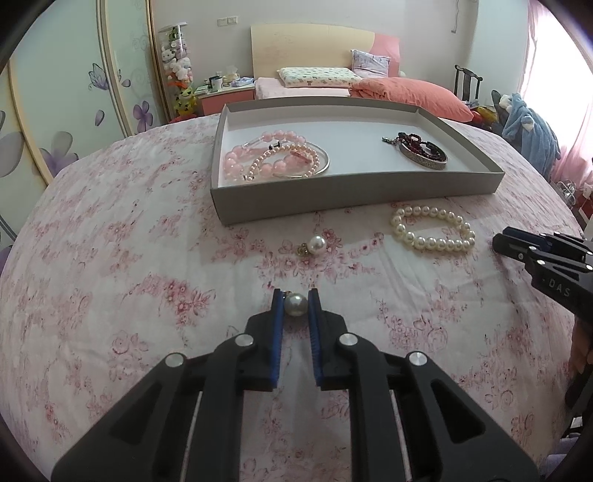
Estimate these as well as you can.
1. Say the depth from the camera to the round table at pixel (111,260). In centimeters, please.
Around 14.6 centimeters.
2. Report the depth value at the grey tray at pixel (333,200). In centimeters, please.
The camera is 17.1 centimeters from the grey tray at pixel (333,200).
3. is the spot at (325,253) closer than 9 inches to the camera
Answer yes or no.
yes
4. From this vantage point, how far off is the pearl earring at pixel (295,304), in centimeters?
Roughly 12.1 centimeters from the viewpoint.
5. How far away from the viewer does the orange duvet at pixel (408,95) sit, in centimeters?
Around 95.1 centimeters.
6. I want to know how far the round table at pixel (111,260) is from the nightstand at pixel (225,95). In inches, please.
Around 74.9 inches.
